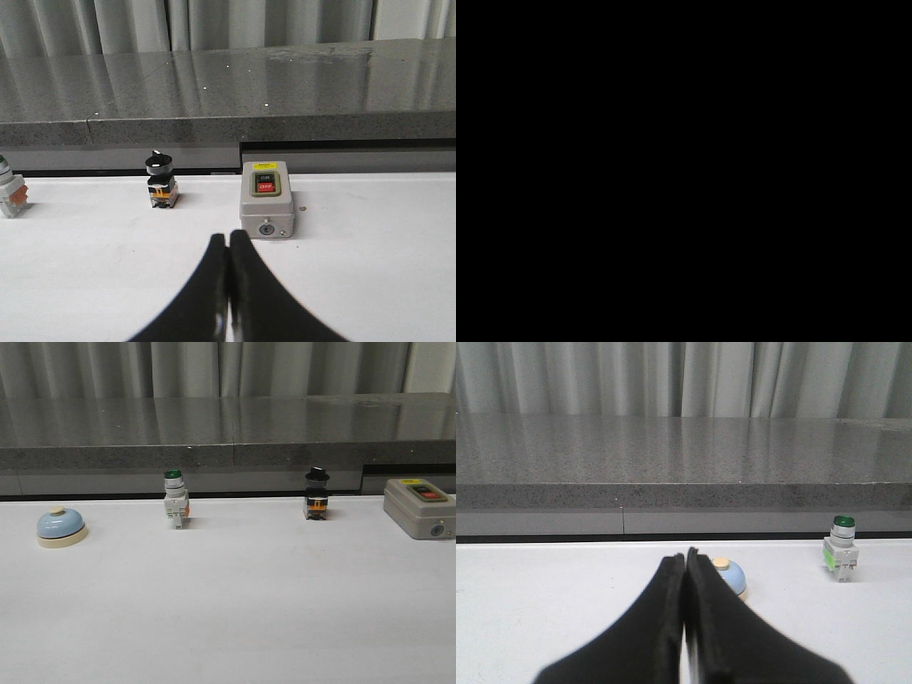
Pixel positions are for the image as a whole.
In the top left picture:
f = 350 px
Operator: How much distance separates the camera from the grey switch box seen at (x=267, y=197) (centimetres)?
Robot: 38.5 centimetres
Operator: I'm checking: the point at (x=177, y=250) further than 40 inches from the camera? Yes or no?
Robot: no
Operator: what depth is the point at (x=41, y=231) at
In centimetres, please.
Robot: 44.0 centimetres
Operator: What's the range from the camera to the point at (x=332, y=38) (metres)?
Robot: 1.082 metres
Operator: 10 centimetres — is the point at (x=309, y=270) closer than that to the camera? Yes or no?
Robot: no
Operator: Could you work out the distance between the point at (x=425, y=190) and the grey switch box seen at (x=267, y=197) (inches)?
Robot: 9.2 inches
